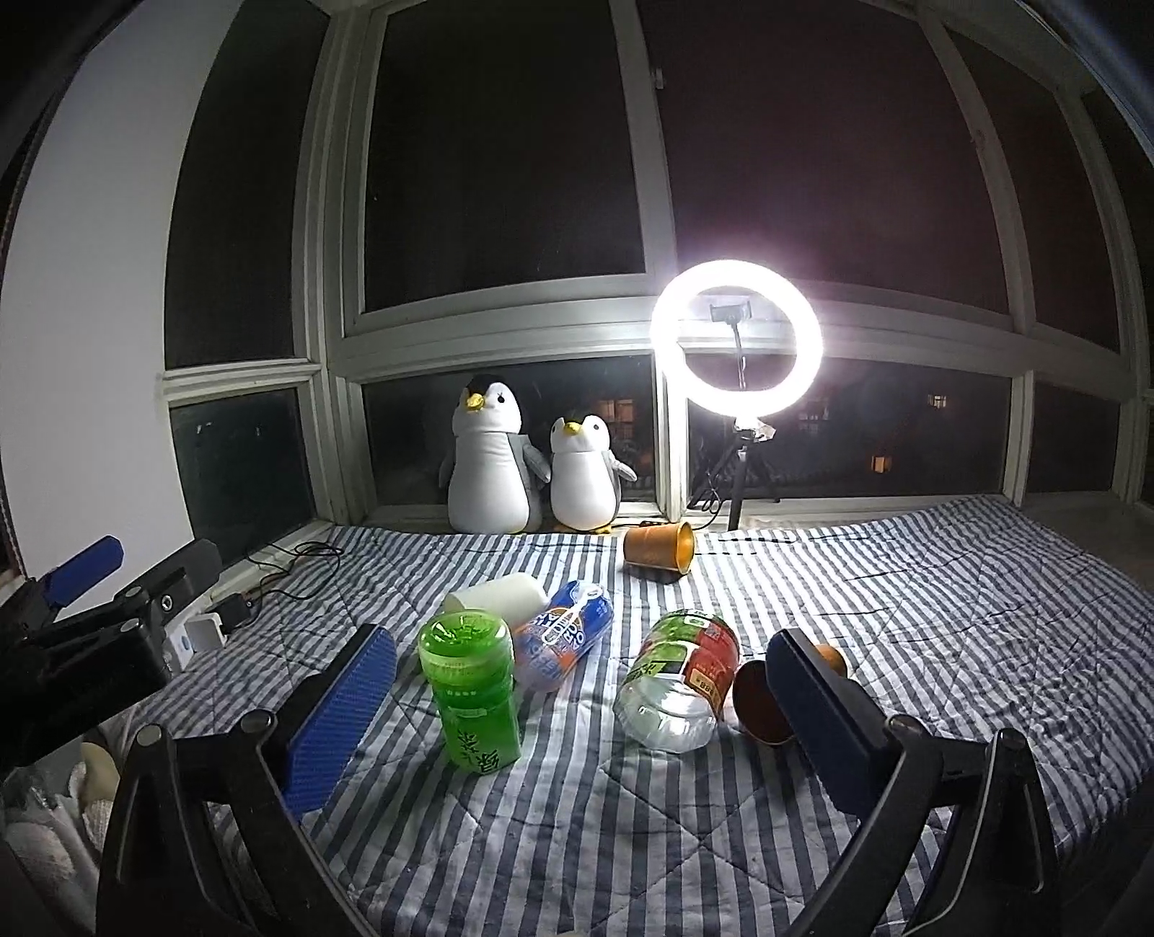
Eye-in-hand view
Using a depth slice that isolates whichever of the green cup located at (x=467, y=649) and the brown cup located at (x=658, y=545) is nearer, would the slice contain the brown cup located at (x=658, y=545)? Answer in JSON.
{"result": "no"}

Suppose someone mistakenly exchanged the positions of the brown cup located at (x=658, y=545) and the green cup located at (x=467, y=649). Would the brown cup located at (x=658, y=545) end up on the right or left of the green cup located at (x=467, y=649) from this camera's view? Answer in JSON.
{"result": "left"}

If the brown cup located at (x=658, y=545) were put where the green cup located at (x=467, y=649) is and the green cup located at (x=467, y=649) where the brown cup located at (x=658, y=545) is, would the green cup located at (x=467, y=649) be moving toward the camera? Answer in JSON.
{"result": "no"}

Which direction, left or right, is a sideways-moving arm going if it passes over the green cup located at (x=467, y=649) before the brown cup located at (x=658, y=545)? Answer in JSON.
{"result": "right"}

